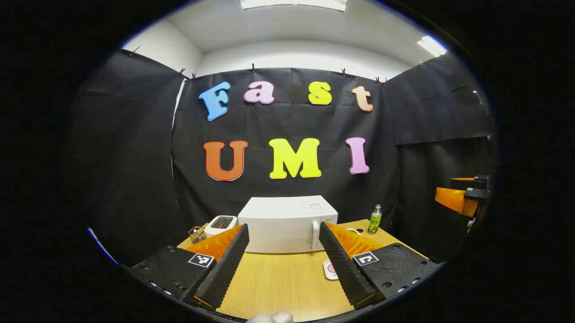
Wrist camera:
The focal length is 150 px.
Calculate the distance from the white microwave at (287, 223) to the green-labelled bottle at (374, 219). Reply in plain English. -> Straight line: 46.2 centimetres.
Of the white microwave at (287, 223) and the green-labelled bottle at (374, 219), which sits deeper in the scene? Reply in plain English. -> The farther one is the green-labelled bottle.
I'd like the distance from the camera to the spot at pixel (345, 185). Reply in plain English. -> 90.3 centimetres from the camera.
